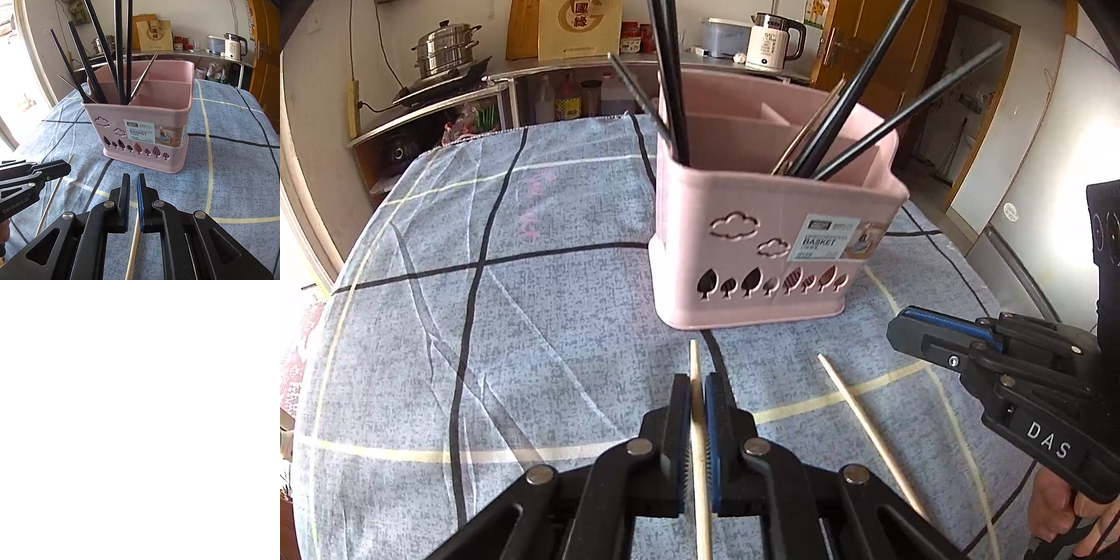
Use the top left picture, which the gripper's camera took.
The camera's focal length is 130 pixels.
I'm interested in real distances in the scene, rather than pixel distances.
The direct distance between the spot at <58, 141> and the spot at <122, 112> works out to 23.0 cm.
Of the spot at <237, 97> and the spot at <234, 155>, the camera is farther from the spot at <237, 97>.
Along the camera's viewing axis, the spot at <177, 64> is 16.6 cm out.
Along the viewing axis, the spot at <196, 140> lies beyond the spot at <122, 112> by 8.3 cm.
In camera coordinates, the spot at <216, 102> has a depth of 31.7 cm.
The spot at <58, 141> has a depth from the camera of 28.8 cm.
The segment joining the spot at <177, 64> and the spot at <216, 102> has a length of 21.9 cm.
In the real scene, the spot at <234, 155> and the spot at <237, 97> are separated by 26.3 cm, point to point.
